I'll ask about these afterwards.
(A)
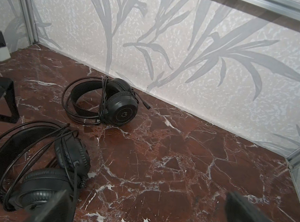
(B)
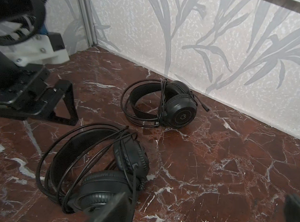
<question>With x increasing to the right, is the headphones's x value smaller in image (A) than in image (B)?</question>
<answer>yes</answer>
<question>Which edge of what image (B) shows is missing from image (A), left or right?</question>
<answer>left</answer>
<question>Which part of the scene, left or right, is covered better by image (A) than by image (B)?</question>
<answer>right</answer>
